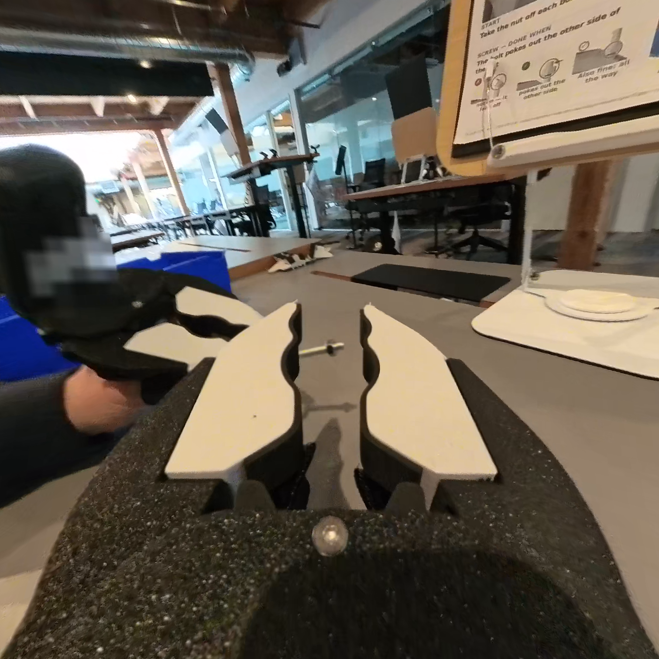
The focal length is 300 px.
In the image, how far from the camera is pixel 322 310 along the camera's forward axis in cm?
44.3

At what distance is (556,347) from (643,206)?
147.00 inches

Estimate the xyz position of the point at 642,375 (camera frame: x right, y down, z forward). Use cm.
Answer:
(23.2, 3.4, 22.0)

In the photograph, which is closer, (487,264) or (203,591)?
(203,591)

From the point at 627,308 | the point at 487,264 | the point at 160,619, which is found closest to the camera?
the point at 160,619

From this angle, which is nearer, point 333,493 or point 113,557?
point 113,557

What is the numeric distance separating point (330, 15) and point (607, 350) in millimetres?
6099

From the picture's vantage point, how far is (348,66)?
15.228 feet

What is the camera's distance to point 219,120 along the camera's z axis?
3251mm

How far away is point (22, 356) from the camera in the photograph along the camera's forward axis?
0.315 meters

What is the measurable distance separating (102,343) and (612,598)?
221mm

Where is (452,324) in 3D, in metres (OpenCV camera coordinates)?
(0.142, -0.006, 0.343)

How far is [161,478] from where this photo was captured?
0.200 feet

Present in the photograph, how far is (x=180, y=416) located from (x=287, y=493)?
0.433 ft

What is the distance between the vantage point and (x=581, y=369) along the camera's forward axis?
0.239 metres

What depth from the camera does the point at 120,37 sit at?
3.636 metres

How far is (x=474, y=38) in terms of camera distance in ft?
0.999

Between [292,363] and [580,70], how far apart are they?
35.8 centimetres

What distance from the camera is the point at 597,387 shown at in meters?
0.219

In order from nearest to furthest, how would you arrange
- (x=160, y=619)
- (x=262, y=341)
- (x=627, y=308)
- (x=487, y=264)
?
(x=160, y=619) < (x=262, y=341) < (x=627, y=308) < (x=487, y=264)

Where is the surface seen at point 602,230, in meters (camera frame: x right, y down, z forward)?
(1.810, -0.655, 1.970)

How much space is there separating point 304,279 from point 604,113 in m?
0.473

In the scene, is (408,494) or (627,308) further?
(627,308)
